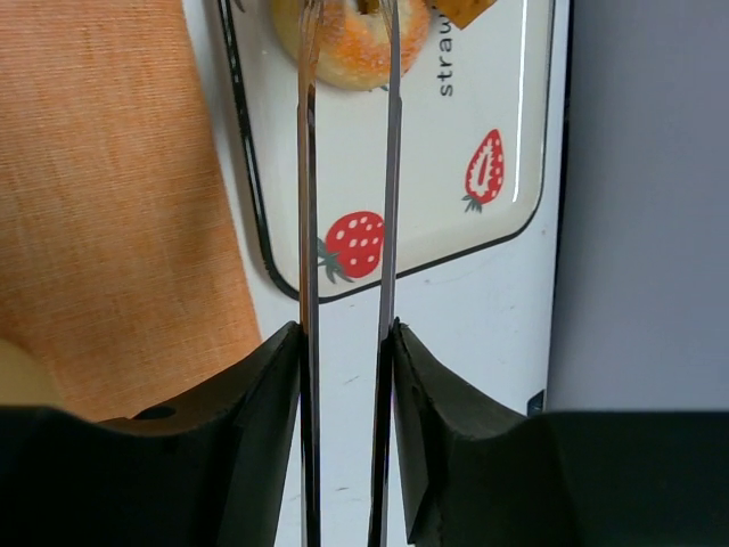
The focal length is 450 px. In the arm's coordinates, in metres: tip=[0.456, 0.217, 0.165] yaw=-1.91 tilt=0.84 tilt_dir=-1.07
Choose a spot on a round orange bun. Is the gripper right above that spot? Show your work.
Round orange bun: pixel (355, 42)
Spot straight below the gripper: (216, 253)
Offset right in the picture ≈ 0.077 m
Offset up in the picture ≈ 0.111 m
Picture right, in the arm's axes = (cos(yaw), sin(yaw)) = (cos(-1.91), sin(-1.91)) = (-0.333, -0.943)
Picture up, in the arm's axes = (-sin(yaw), cos(yaw)) = (0.943, -0.333)
Move = offset right × picture right + offset up × picture up = 0.077 × (-0.333, -0.943) + 0.111 × (0.943, -0.333) = (0.079, -0.110) m
Target = tip + move = (0.456, 0.217) + (0.079, -0.110) = (0.535, 0.107) m
Length of the move = √(0.079² + (-0.110)²) = 0.135 m
Lined up (within 0.02 m)? 0.135 ≥ 0.02, so no
